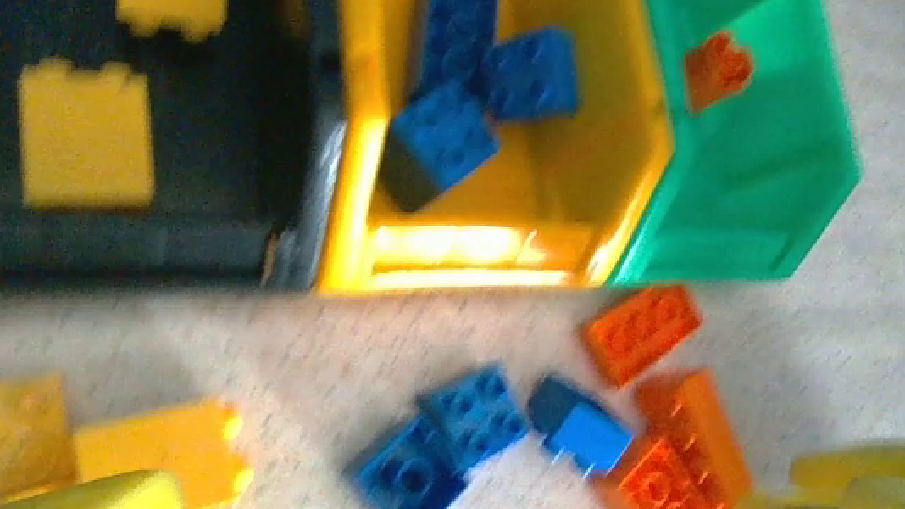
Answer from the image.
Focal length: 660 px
Turn this picture upside down. Is the blue brick @ (531, 80) then on the right or left of the yellow studded plastic brick @ (87, 151)?
Answer:
left
Scanning the photo from its left edge to its right, does the centre come before or after the yellow studded plastic brick @ (87, 151)?
Answer:
after
